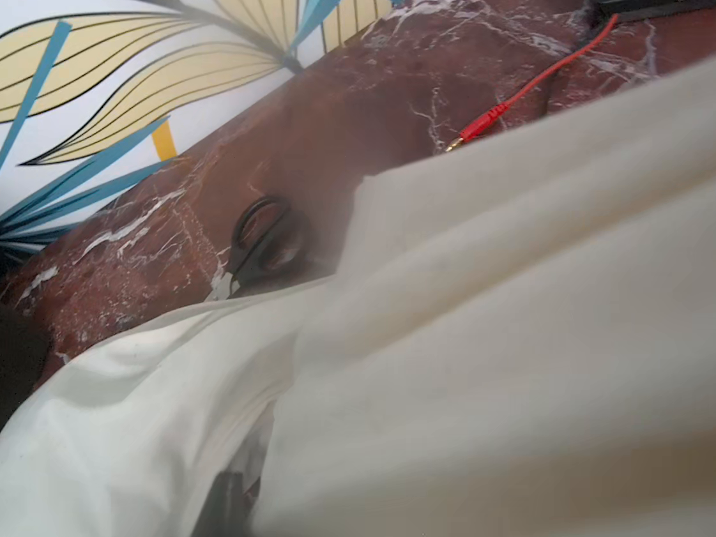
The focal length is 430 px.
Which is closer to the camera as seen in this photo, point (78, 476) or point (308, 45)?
point (78, 476)

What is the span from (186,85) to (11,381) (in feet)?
0.91

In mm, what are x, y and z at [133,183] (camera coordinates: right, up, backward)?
(-232, 82, -402)

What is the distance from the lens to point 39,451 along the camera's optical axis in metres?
0.18

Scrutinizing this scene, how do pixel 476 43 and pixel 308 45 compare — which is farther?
pixel 308 45

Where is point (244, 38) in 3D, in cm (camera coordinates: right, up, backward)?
(-10.2, 19.4, -36.5)

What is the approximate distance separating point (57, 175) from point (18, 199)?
4.4 centimetres

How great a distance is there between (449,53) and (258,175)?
0.18 meters

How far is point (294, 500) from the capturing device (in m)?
0.14

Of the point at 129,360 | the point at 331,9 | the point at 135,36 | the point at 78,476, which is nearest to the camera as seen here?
the point at 78,476

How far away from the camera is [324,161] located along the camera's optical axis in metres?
0.35

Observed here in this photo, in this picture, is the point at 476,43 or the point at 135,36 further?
the point at 476,43

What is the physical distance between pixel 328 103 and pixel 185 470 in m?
0.30

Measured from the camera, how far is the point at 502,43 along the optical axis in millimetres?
354

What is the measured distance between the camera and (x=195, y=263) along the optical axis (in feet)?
1.10

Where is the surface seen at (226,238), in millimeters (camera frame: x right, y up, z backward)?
(-110, 23, -341)

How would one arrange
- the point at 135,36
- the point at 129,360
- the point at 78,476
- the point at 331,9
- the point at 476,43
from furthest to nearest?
the point at 331,9
the point at 476,43
the point at 135,36
the point at 129,360
the point at 78,476

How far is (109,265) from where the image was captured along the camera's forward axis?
0.36 metres

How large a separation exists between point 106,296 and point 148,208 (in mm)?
88

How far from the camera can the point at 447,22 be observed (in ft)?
1.24

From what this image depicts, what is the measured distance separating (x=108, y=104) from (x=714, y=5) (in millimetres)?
439

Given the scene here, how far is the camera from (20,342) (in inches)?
11.82

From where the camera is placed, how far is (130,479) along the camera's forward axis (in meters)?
0.17
